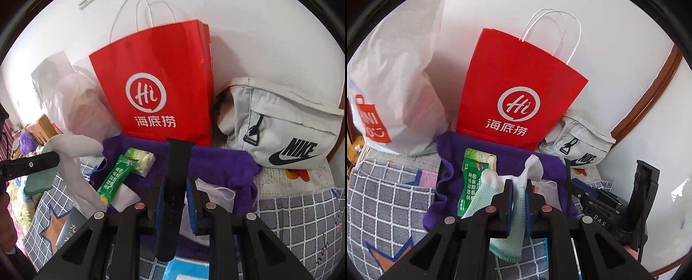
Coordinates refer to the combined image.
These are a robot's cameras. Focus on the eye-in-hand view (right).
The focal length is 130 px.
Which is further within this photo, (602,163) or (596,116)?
(602,163)

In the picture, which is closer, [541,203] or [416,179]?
[541,203]

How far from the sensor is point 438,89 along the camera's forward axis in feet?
0.91

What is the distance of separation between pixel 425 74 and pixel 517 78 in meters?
0.16

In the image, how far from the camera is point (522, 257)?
0.21m

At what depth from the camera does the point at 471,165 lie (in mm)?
263

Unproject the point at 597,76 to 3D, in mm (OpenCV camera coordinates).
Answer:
(268, -242, 332)

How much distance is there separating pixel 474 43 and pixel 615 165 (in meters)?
0.80

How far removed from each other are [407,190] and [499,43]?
315 mm

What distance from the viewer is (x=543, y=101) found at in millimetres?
253

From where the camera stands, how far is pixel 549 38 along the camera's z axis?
23.2cm

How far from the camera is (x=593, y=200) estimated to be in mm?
165

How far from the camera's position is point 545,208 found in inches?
3.07

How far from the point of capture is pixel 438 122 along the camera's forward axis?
236mm

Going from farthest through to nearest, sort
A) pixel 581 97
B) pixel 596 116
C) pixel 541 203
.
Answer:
pixel 596 116 → pixel 581 97 → pixel 541 203

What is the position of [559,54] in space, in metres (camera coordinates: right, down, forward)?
(0.113, -0.252, 0.271)

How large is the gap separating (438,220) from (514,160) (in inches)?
9.56

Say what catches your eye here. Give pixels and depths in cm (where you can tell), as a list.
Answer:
- purple cloth (502, 155): 33.9 cm
- grey checked blanket (385, 206)
- white plastic shopping bag (394, 86)
